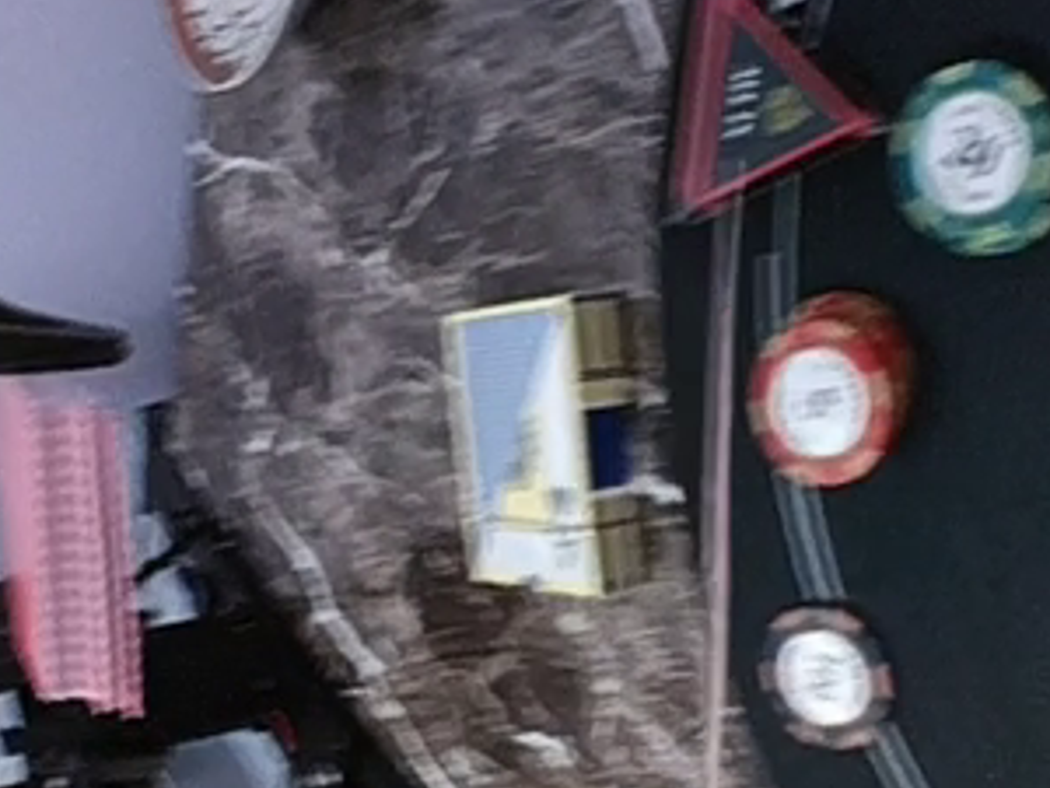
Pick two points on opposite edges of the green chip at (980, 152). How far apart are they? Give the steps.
True size ≈ 4.2 cm
Edge pixels: (980, 61), (980, 253)
Size in the image = 253 − 61 = 192 px
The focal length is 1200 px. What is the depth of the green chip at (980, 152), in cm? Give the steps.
Distance from the camera = focal length × true size ÷ size in the image = 1200 × 4.2 ÷ 192 = 26.2 cm
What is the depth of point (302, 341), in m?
0.531
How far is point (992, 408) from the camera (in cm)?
26.6
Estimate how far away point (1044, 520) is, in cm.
25.7
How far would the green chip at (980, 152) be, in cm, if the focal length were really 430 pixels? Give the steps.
Distance from the camera = focal length × true size ÷ size in the image = 430 × 4.2 ÷ 192 = 9.4 cm
